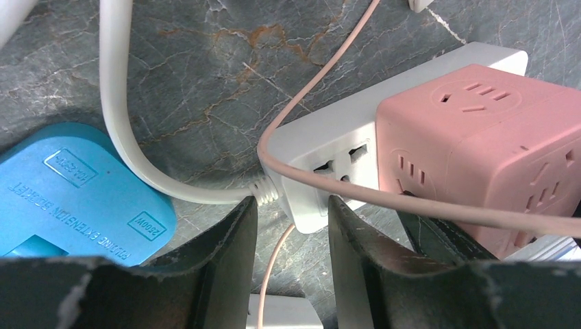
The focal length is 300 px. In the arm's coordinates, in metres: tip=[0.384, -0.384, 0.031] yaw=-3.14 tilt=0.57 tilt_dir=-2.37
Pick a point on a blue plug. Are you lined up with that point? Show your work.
Blue plug: pixel (75, 192)
Going straight down, the gripper lands at: (291, 202)
Error right in the picture ~ -0.085 m
Error up in the picture ~ 0.028 m
Picture right, in the arm's axes = (cos(yaw), sin(yaw)) = (cos(-3.14), sin(-3.14)) = (-1.000, -0.002)
Picture up, in the arm's axes = (-sin(yaw), cos(yaw)) = (0.002, -1.000)
Move = error right * picture right + error up * picture up = -0.085 * (-1.000, -0.002) + 0.028 * (0.002, -1.000) = (0.085, -0.028) m
Goal = tip + move = (0.384, -0.384) + (0.085, -0.028) = (0.469, -0.412) m
Length of the move = sqrt(0.085**2 + (-0.028)**2) = 0.089 m
Lined up (within 0.02 m)? 0.089 >= 0.02, so no
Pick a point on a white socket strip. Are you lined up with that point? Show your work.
White socket strip: pixel (329, 137)
Going straight down, the gripper lands at: (291, 202)
Error right in the picture ~ 0.017 m
Error up in the picture ~ 0.034 m
Picture right, in the arm's axes = (cos(yaw), sin(yaw)) = (cos(-3.14), sin(-3.14)) = (-1.000, -0.002)
Picture up, in the arm's axes = (-sin(yaw), cos(yaw)) = (0.002, -1.000)
Move = error right * picture right + error up * picture up = 0.017 * (-1.000, -0.002) + 0.034 * (0.002, -1.000) = (-0.017, -0.034) m
Goal = tip + move = (0.384, -0.384) + (-0.017, -0.034) = (0.367, -0.418) m
Length of the move = sqrt((-0.017)**2 + (-0.034)**2) = 0.038 m
Lined up (within 0.02 m)? 0.038 >= 0.02, so no
